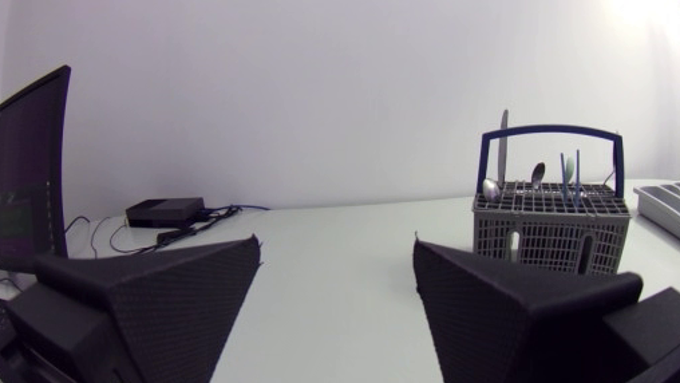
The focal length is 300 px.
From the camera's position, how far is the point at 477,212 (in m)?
0.348

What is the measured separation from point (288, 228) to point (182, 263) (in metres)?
0.646

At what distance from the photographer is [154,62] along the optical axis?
0.783 metres

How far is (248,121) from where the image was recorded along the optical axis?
80.1 cm

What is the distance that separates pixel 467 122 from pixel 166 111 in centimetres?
89.3

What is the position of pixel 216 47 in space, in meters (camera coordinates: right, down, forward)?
(-0.363, -0.407, 0.753)

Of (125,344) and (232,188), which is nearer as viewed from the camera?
(125,344)

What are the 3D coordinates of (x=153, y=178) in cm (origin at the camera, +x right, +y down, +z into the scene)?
(-63.4, -3.1, 89.1)

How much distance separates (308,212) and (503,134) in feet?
1.813

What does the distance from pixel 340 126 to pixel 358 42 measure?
22.7 centimetres

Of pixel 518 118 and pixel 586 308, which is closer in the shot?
pixel 586 308

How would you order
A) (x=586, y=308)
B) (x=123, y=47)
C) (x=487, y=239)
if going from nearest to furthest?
(x=586, y=308), (x=487, y=239), (x=123, y=47)

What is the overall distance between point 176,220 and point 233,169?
0.738 feet

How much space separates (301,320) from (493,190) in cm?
30.1

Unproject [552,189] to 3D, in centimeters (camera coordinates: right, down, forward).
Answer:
(31.6, 0.3, 37.4)

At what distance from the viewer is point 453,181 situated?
779 mm

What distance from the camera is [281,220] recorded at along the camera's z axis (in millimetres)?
762

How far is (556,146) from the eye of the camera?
2.349 feet

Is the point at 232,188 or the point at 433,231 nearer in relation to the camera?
the point at 433,231

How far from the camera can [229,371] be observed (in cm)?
27.9

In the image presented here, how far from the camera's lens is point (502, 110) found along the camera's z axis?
0.713 metres

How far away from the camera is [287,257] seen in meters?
0.551

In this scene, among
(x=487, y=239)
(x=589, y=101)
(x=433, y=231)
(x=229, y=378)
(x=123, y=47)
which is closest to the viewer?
(x=229, y=378)
